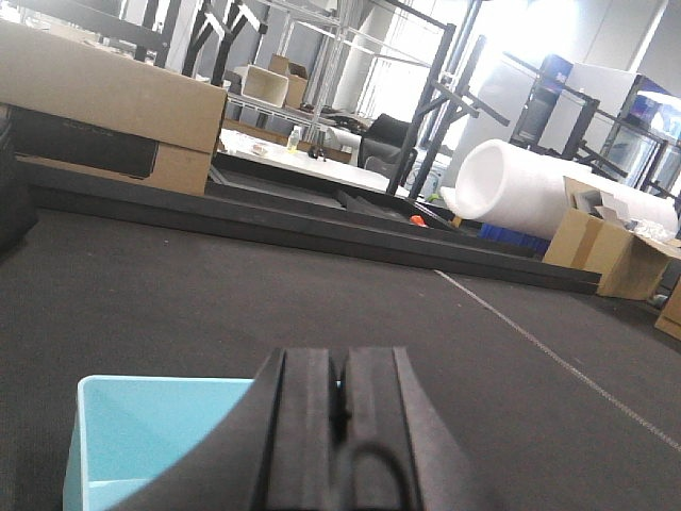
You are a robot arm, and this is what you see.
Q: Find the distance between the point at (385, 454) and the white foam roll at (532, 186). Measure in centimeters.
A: Approximately 203.5cm.
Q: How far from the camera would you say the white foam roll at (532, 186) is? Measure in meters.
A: 1.958m or so.
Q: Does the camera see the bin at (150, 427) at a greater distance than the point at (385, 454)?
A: yes
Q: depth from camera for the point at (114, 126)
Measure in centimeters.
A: Maybe 104.4cm.
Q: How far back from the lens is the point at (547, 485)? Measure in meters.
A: Roughly 0.658m from the viewpoint.
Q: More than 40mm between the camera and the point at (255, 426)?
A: yes
